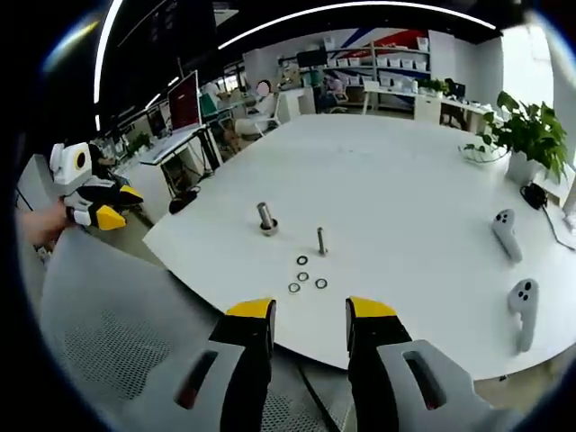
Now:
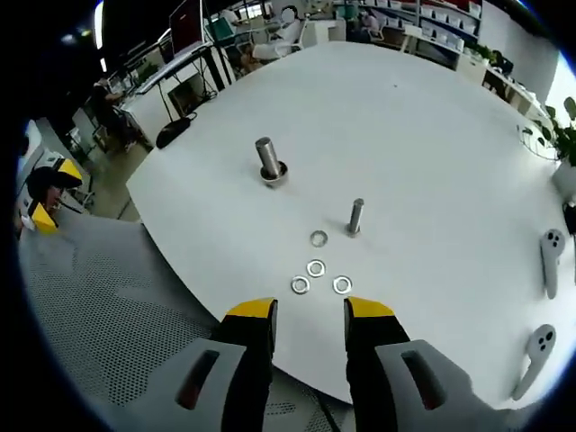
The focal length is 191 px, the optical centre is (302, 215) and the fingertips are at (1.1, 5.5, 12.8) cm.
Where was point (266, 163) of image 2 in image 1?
[264, 219]
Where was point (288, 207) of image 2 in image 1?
[280, 247]
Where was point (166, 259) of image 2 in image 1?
[191, 289]
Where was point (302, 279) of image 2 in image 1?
[294, 283]
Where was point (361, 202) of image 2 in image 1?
[321, 229]
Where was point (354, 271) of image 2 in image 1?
[328, 274]
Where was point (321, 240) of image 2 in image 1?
[304, 261]
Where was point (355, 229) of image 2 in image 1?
[324, 251]
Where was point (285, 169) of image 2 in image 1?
[276, 223]
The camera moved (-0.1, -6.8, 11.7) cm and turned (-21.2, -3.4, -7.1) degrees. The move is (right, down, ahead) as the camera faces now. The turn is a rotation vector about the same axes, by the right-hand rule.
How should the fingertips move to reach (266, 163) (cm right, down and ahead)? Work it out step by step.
In image 1: (264, 219)
Lens distortion: too large to triangulate
Estimated depth ≈ 21.5 cm
Right of the camera ≈ -4.2 cm
Down from the camera ≈ -6.1 cm
Offset = (right, down, depth) - fingertips = (-4.2, -6.1, 21.5) - (1.1, 5.5, 12.8) = (-5.3, -11.6, 8.7) cm
Would the fingertips close on that exact spot? no
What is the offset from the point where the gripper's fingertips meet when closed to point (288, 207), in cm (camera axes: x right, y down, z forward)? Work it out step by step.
In image 1: (280, 247)
Lens distortion: small
Without the rotation = (280, 247) rotated by (21.2, 3.4, 7.1) degrees = (292, 173)
Disparity in y = 173 - 207 = -34 px
Pixels from centre = 173 - 215 = -42 px
Depth = (focal length * move down - pixels from centre * move ahead) / disparity = (191 * (-6.8) - (-42) * 11.7) / (-34) = (-1298.8 - (-491.4)) / (-34) = -807.4 / (-34) = 23.7 cm
Right of the camera = (x - centre x) * depth / focal length = (288 - 302) * 23.7 / 191 = -1.7 cm
Down from the camera = (y - centre y) * depth / focal length = (207 - 215) * 23.7 / 191 = -1.0 cm
Offset = (right, down, depth) - fingertips = (-1.7, -1.0, 23.7) - (1.1, 5.5, 12.8) = (-2.8, -6.5, 10.9) cm
Would the fingertips close on that exact spot? no
